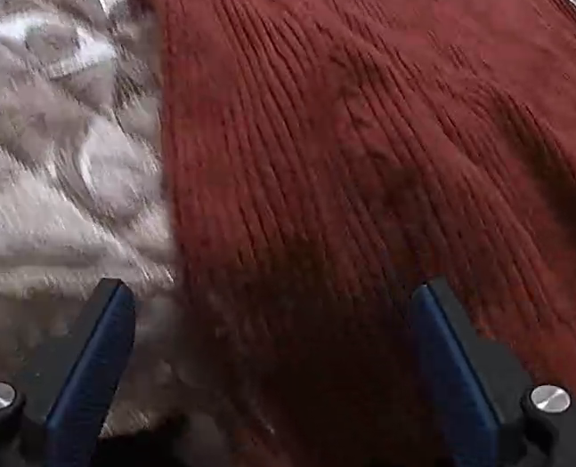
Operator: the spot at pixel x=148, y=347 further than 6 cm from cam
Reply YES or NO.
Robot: YES
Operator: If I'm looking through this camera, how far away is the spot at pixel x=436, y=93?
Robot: 16.0 cm
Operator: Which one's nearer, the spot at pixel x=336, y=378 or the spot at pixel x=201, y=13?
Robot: The spot at pixel x=336, y=378
